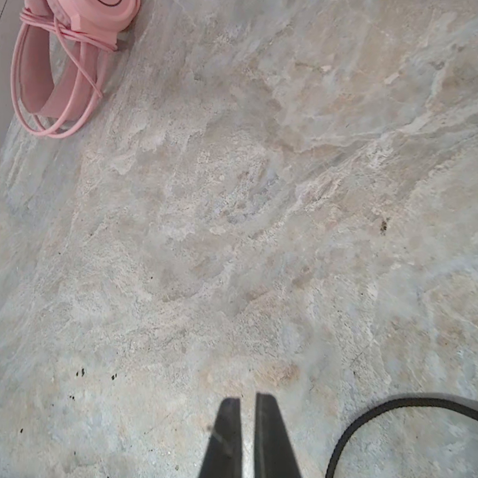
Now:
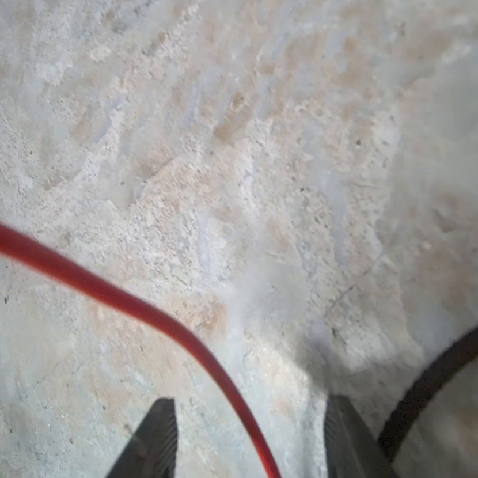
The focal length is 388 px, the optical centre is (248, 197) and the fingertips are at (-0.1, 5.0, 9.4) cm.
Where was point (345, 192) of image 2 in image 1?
[357, 313]
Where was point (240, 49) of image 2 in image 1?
[307, 247]
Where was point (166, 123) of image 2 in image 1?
[263, 273]
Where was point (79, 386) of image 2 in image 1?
[187, 428]
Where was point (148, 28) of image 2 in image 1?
[252, 225]
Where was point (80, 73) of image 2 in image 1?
[201, 238]
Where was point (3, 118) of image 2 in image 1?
[124, 252]
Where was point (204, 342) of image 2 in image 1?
[286, 386]
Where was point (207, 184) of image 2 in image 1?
[288, 306]
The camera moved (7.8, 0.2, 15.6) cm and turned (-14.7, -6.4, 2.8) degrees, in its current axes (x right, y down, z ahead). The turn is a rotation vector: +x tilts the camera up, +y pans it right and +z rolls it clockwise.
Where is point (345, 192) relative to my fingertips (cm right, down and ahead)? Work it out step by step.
Same point in image 1: (357, 313)
Lens distortion: small
Without the rotation = (357, 313) rotated by (14.7, 6.4, -2.8) degrees = (403, 206)
Parallax in x = 403 − 345 = 58 px
Pixels from centre = 403 − 248 = 155 px
Depth = (focal length × move right − pixels from centre × move ahead) / parallax = (388 × 7.8 − 155 × 15.6) / 58 = (3026.4 − 2418) / 58 = 608.4 / 58 = 10.5 cm
Right of the camera = (x − centre x) × depth / focal length = (345 − 248) × 10.5 / 388 = 2.6 cm
Down from the camera = (y − centre y) × depth / focal length = (192 − 197) × 10.5 / 388 = -0.1 cm
Offset = (right, down, depth) − fingertips = (2.6, -0.1, 10.5) − (-0.1, 5.0, 9.4) = (2.7, -5.1, 1.1) cm
If I closed now, would that point be between the fingertips? no
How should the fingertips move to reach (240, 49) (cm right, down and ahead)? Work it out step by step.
Same point in image 1: (307, 247)
Lens distortion: small
Without the rotation = (307, 247) rotated by (14.7, 6.4, -2.8) degrees = (353, 143)
Parallax in x = 353 − 240 = 113 px
Pixels from centre = 353 − 248 = 105 px
Depth = (focal length × move right − pixels from centre × move ahead) / parallax = (388 × 7.8 − 105 × 15.6) / 113 = (3026.4 − 1638) / 113 = 1388.4 / 113 = 12.3 cm
Right of the camera ≈ -0.3 cm
Down from the camera ≈ -4.4 cm
Offset = (right, down, depth) − fingertips = (-0.3, -4.4, 12.3) − (-0.1, 5.0, 9.4) = (-0.2, -9.4, 2.9) cm
If I closed now, would that point be between the fingertips? no
